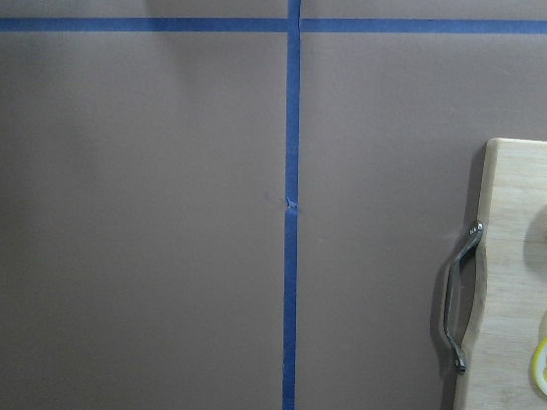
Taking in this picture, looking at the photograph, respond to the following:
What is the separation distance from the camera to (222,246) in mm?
356

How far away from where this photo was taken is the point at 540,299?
0.340 metres

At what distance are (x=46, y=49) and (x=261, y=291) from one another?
24.7 centimetres

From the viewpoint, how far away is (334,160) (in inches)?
13.79

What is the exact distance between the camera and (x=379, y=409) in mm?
365

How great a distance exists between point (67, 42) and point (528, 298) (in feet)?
1.297

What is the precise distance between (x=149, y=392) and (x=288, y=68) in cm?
27.9

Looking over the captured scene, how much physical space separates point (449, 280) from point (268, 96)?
19.6 centimetres

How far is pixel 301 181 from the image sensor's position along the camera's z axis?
0.352 meters

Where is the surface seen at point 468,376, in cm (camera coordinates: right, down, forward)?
(14.9, 13.0, 34.7)

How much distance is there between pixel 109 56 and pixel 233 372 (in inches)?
10.37

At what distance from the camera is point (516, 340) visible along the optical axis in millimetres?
343

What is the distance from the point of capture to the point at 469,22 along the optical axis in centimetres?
34.1

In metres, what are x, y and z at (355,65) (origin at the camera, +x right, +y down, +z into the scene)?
(0.061, -0.104, 0.345)

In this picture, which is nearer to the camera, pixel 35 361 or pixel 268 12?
pixel 268 12

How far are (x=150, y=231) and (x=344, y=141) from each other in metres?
0.166

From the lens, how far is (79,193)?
1.164 ft

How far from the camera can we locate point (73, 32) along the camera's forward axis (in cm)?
34.5

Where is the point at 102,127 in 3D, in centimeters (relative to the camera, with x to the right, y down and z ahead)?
(-13.1, -5.9, 35.0)
